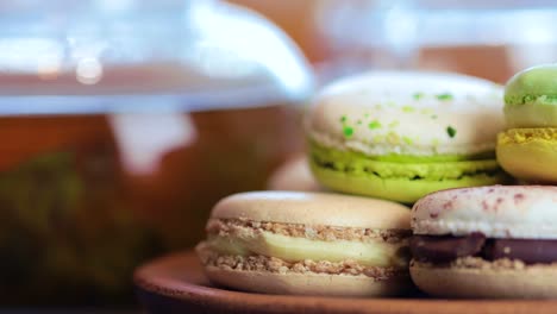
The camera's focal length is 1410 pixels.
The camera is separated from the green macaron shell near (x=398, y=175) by 322 mm.
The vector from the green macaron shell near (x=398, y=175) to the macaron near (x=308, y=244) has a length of 30 mm.
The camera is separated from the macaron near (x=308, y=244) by 306 mm.
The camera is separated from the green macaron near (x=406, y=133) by 322 mm.
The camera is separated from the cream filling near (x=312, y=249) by 305 mm.
